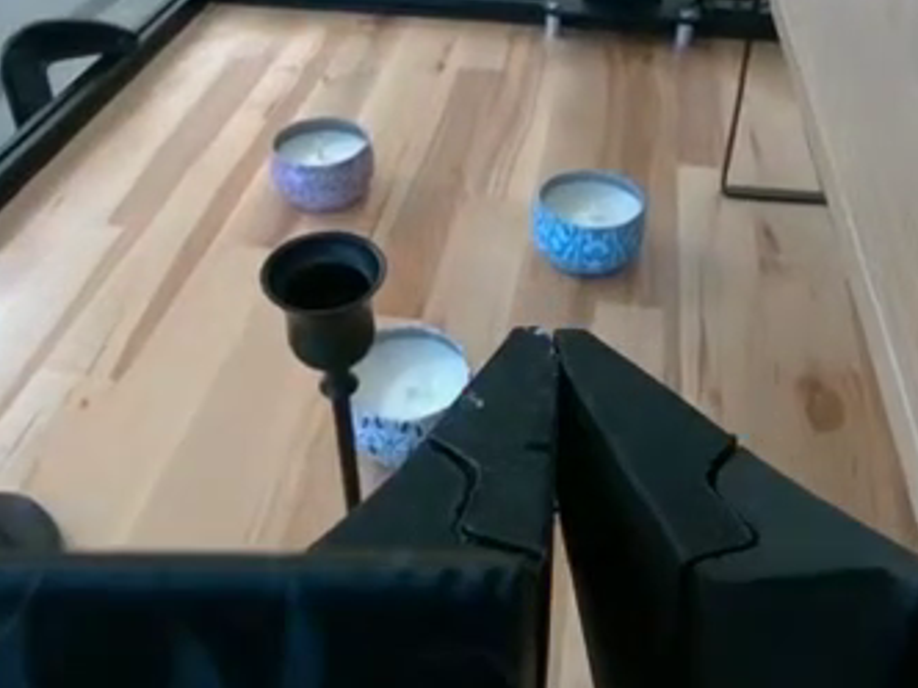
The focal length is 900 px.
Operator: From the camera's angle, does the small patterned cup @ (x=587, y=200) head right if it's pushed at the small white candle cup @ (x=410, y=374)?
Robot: no
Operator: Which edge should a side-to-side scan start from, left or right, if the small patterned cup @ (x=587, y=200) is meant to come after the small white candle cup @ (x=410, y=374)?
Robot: left
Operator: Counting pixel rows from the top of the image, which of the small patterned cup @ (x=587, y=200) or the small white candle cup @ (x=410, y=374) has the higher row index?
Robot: the small white candle cup
